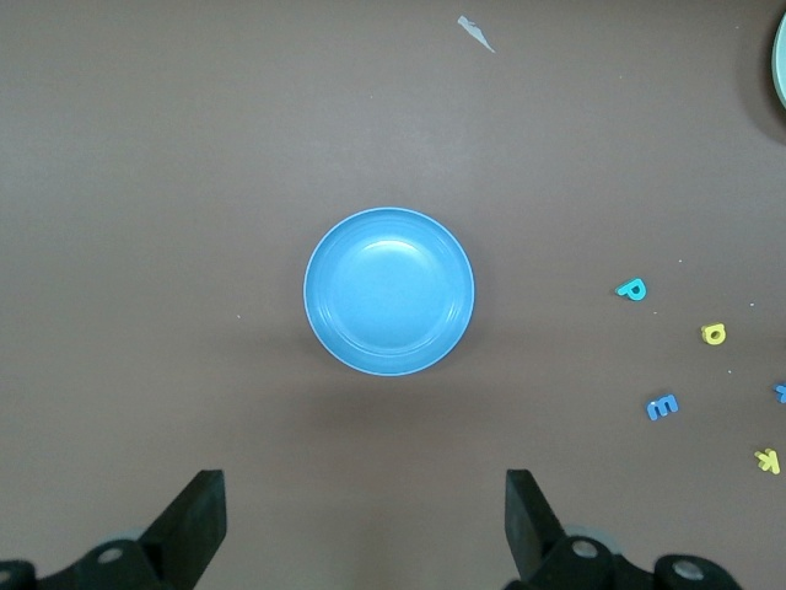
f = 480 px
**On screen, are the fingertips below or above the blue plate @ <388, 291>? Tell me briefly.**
The fingertips appear below the blue plate @ <388, 291> in the photo.

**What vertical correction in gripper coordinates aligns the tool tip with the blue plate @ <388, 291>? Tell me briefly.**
You'd move 3.6 centimeters up.

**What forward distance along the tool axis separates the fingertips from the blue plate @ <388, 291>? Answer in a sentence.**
Along where the gripper points, the separation between its tips and the blue plate @ <388, 291> is 41.1 centimeters.

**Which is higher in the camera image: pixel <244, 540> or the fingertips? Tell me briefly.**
The fingertips are higher in the camera image.

